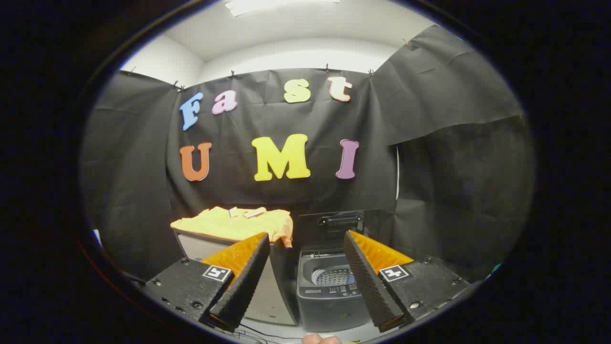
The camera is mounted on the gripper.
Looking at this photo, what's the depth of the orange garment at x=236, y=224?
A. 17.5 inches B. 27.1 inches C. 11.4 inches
A.

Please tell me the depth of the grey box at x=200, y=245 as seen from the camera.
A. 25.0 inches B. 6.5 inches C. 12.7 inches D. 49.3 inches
C.

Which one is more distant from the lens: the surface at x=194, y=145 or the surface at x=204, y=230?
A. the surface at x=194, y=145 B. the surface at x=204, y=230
A.

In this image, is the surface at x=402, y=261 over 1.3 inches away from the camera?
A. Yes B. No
A.

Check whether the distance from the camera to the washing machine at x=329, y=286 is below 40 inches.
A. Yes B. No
A.

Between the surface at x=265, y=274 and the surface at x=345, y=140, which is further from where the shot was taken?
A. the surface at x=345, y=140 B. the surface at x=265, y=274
A.

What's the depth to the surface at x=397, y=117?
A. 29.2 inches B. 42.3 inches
A.

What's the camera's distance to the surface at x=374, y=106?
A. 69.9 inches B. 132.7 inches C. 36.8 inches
C.

